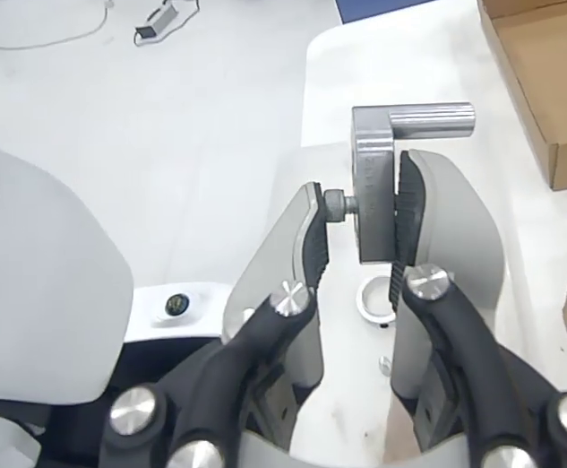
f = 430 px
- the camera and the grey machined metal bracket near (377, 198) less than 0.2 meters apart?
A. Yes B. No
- A.
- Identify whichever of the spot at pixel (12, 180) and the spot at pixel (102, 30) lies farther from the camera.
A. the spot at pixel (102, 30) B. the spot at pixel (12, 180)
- A.
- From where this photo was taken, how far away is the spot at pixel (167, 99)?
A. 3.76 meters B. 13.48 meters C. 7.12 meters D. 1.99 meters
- D.
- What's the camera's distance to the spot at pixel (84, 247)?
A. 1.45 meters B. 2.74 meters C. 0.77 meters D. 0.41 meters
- D.
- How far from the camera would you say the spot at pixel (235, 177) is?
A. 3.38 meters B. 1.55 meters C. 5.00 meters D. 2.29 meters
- B.
